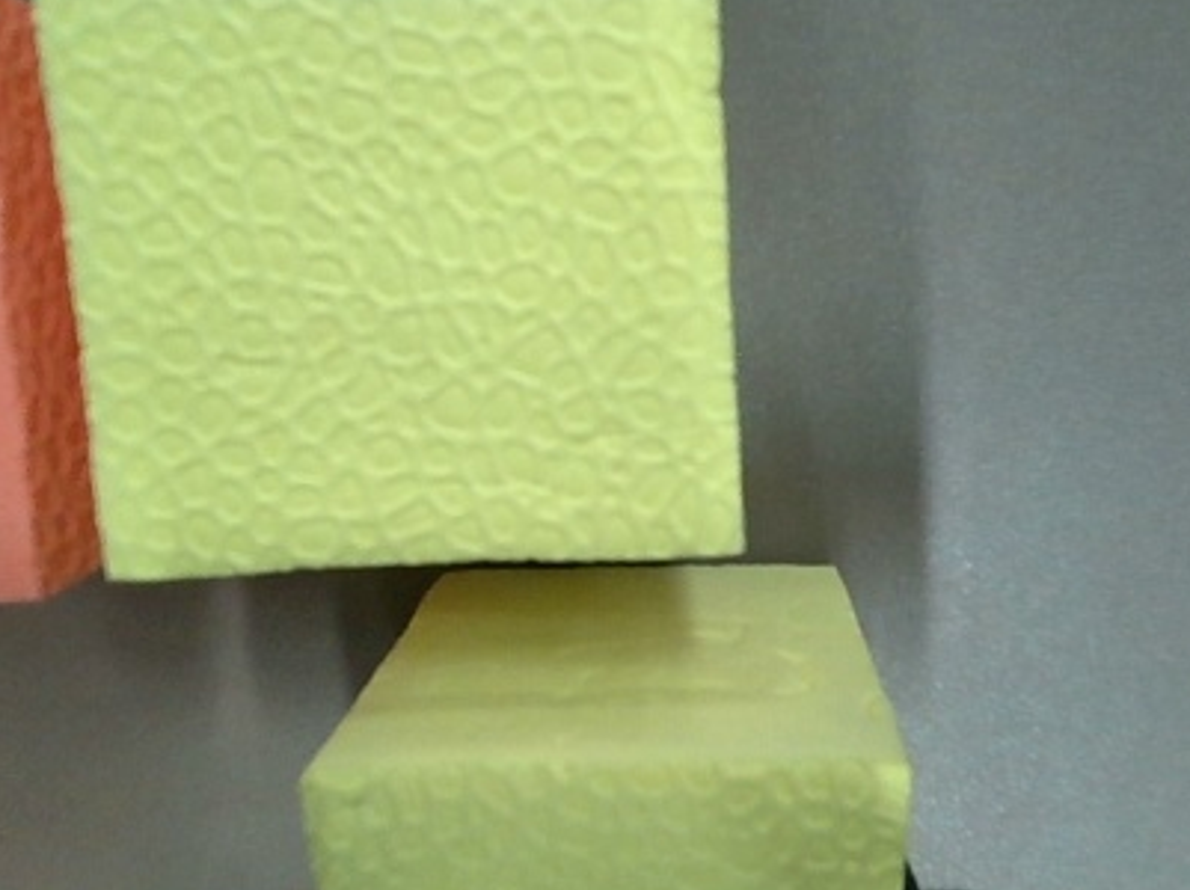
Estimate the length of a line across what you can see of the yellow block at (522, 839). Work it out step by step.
Physical span ≈ 5.6 cm
Edges: (310, 839), (903, 839)
Span in pixels = 903 − 310 = 593 px
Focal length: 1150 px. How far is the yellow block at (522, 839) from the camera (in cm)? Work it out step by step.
Depth = focal length × physical span ÷ span in pixels = 1150 × 5.6 ÷ 593 = 10.9 cm
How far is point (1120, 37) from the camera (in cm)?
16.3
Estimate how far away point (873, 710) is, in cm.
11.9
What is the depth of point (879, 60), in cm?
16.3
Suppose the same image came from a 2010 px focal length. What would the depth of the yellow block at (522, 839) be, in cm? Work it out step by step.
Depth = focal length × physical span ÷ span in pixels = 2010 × 5.6 ÷ 593 = 19.0 cm
